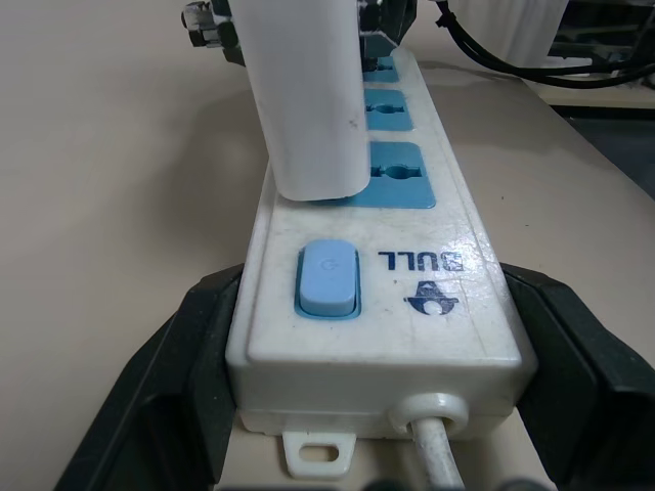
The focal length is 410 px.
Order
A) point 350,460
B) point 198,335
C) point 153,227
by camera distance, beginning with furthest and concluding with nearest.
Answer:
point 153,227 → point 350,460 → point 198,335

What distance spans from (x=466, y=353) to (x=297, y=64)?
61mm

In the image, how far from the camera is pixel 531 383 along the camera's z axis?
0.074 meters

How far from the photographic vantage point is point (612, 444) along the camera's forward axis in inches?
2.39

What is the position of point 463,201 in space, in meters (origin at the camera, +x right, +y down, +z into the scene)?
(0.036, -0.012, 0.107)

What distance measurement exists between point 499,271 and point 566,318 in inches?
0.82

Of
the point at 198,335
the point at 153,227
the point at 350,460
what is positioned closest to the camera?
the point at 198,335

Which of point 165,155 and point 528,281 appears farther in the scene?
point 165,155

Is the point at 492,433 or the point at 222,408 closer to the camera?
the point at 222,408

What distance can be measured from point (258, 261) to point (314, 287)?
1.8cm

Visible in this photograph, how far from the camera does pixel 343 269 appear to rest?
82mm

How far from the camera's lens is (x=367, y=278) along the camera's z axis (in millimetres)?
86

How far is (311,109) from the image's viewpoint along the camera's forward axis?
0.081 m

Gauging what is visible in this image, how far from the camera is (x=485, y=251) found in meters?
0.093

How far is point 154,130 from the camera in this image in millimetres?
184

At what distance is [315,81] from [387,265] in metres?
0.041

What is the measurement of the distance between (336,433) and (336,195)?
54mm

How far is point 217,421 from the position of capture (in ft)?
0.228

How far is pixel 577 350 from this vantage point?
6.4 cm

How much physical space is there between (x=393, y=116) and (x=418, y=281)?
3.08 inches

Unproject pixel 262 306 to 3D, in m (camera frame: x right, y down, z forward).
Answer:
(-0.013, 0.012, 0.078)

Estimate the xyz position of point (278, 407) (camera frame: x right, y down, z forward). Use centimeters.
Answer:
(-1.0, 3.3, 8.1)
